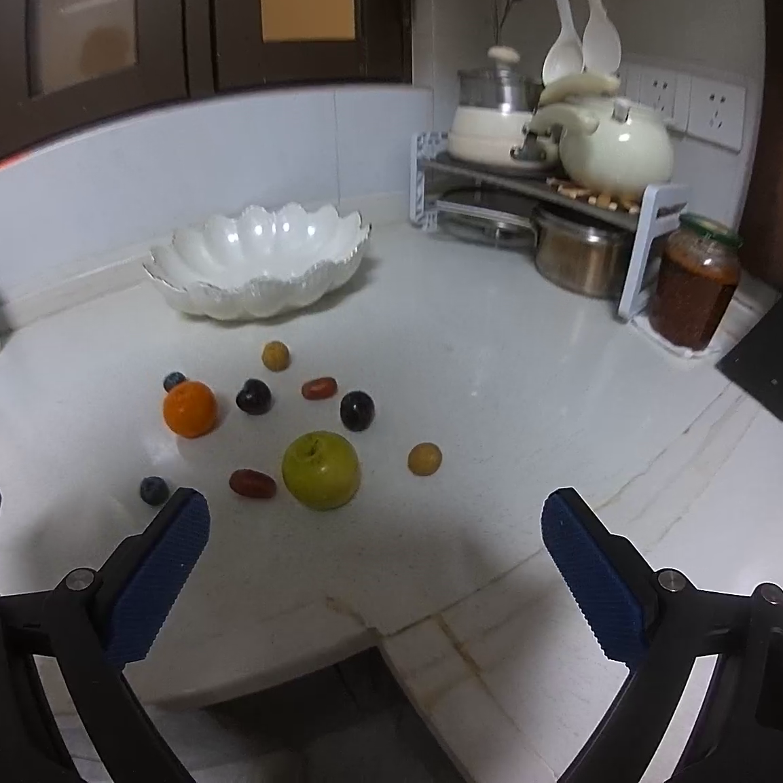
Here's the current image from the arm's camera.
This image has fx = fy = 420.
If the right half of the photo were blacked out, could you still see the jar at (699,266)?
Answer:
No
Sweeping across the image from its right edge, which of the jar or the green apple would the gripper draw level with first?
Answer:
The jar
